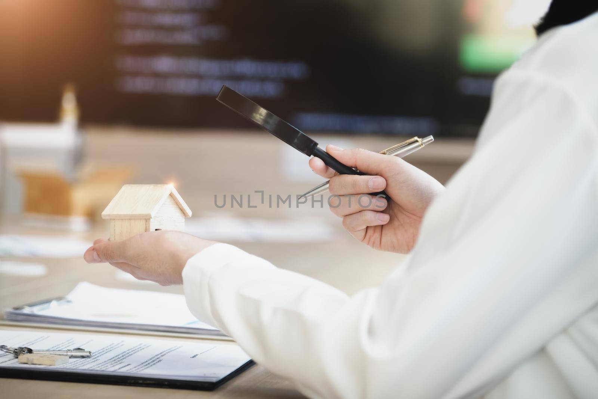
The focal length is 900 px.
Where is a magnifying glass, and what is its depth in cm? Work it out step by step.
Location: (281, 129)
Edges: (221, 91), (387, 195)
Span in pixels = sqrt((387 - 221)^2 + (195 - 91)^2) = 196 px
Physical span: about 16.4 cm
Depth = focal length * physical span / span in pixels = 900 * 16.4 / 196 = 75.3 cm
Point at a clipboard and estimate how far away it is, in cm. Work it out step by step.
Location: (131, 321)
Edges: (7, 309), (231, 339)
Span in pixels = sqrt((231 - 7)^2 + (339 - 309)^2) = 226 px
Physical span: about 21.4 cm
Depth = focal length * physical span / span in pixels = 900 * 21.4 / 226 = 85.2 cm
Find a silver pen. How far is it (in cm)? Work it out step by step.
Location: (391, 150)
Edges: (301, 197), (431, 135)
Span in pixels = sqrt((431 - 301)^2 + (197 - 135)^2) = 144 px
Physical span: about 14.3 cm
Depth = focal length * physical span / span in pixels = 900 * 14.3 / 144 = 89.4 cm
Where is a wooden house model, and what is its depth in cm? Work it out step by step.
Location: (145, 210)
Edges: (101, 216), (185, 203)
Span in pixels = sqrt((185 - 101)^2 + (216 - 203)^2) = 85 px
Physical span: about 7.1 cm
Depth = focal length * physical span / span in pixels = 900 * 7.1 / 85 = 75.2 cm
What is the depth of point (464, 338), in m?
0.56
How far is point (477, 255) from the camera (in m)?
0.56
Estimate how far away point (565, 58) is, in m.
0.56
